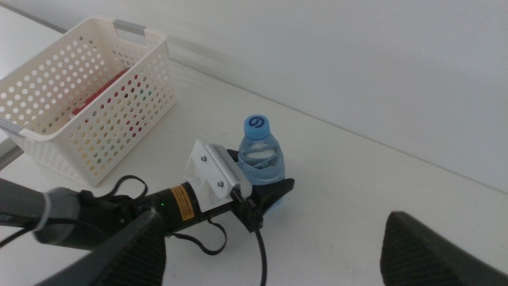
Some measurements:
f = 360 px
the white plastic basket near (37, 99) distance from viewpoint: 628 mm
